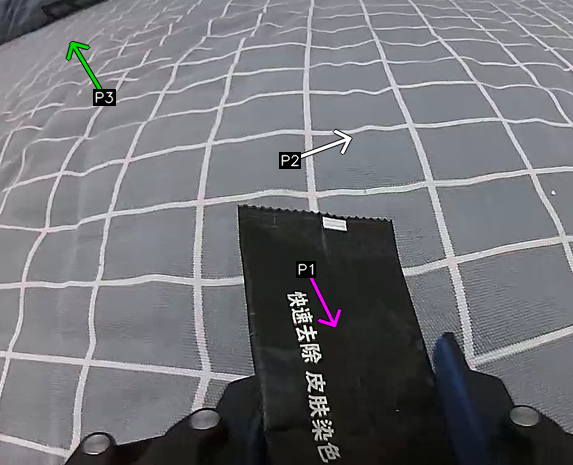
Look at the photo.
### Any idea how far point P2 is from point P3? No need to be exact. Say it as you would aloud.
twenty inches

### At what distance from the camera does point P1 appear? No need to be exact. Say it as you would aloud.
four inches

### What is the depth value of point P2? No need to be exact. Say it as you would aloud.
seven inches

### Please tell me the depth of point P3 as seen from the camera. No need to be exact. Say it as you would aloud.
seventeen inches

